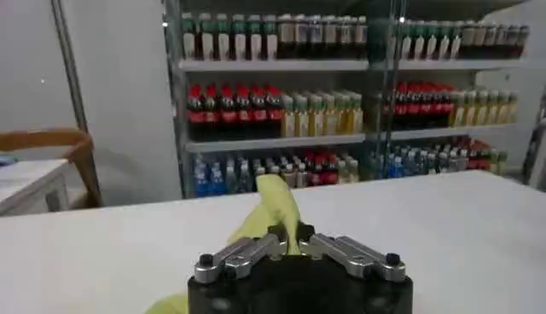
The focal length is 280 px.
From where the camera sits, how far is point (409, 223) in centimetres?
51.4

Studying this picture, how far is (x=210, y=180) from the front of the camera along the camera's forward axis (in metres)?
1.39

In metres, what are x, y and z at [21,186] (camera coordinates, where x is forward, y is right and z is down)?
(0.690, -0.623, 0.064)

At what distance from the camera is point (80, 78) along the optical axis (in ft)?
5.36

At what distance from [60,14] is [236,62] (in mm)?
1092

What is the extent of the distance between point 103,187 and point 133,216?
5.136 ft

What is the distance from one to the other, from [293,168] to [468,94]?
3.633 feet

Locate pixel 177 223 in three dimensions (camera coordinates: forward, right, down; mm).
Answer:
(515, -176, 116)

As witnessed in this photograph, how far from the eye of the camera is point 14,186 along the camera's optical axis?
690mm

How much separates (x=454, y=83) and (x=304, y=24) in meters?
1.26

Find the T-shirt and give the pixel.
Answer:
(269, 209)

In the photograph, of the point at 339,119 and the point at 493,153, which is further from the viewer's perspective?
the point at 493,153

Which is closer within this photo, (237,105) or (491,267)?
(491,267)

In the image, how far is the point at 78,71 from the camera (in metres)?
1.62

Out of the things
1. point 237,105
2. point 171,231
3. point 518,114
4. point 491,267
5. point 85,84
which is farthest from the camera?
point 518,114

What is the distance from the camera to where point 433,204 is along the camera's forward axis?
58.3 cm

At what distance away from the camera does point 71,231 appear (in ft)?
1.61

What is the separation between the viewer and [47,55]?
5.142ft
